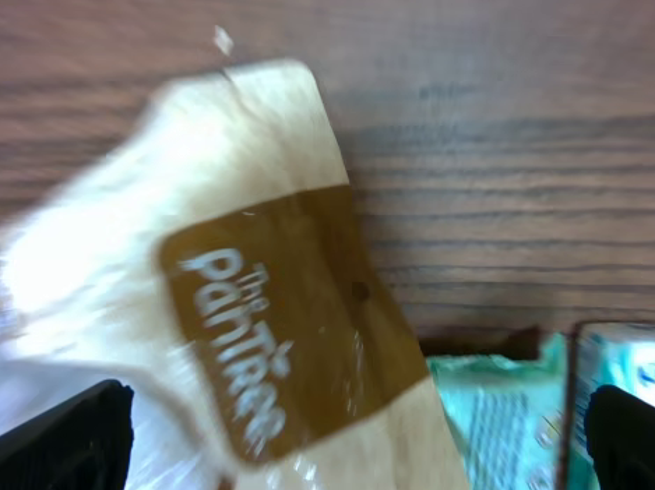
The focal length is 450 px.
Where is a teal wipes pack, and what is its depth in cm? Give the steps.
Pixel: (500, 391)
Opposite edges: (453, 432), (561, 411)
Span in the image = √((561 - 453)² + (432 - 411)²) = 110 px
True span ≈ 3.8 cm
Depth = focal length · true span / span in the image = 450 · 3.8 / 110 = 15.5 cm
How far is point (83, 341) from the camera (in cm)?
12.7
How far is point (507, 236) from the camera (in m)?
0.171
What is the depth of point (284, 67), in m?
0.148
